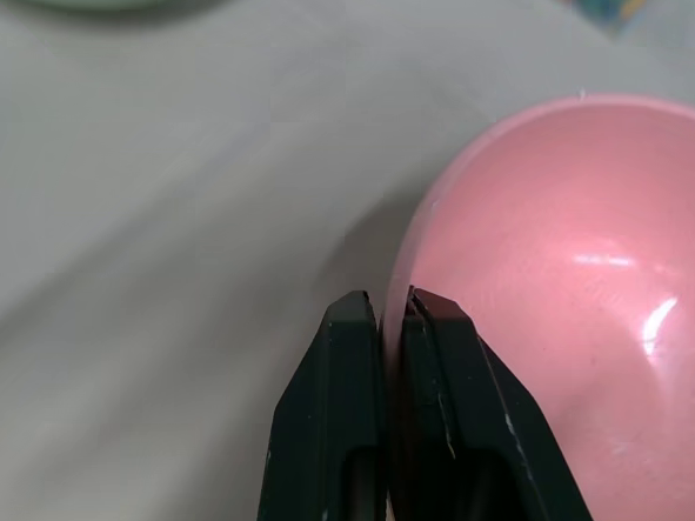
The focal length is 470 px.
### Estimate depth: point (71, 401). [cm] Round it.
12 centimeters

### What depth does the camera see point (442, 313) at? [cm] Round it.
8 centimeters

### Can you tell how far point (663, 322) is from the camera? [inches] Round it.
6 inches

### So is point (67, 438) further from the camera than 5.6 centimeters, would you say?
yes

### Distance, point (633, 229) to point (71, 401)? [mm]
165 millimeters

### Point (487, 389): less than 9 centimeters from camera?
yes

